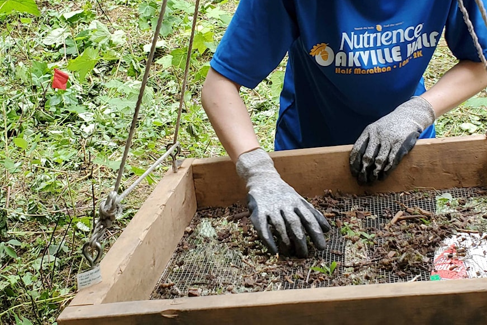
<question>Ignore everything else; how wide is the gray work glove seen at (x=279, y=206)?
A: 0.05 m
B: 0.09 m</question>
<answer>B</answer>
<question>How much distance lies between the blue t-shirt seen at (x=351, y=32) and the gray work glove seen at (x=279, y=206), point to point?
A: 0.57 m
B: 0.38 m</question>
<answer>B</answer>
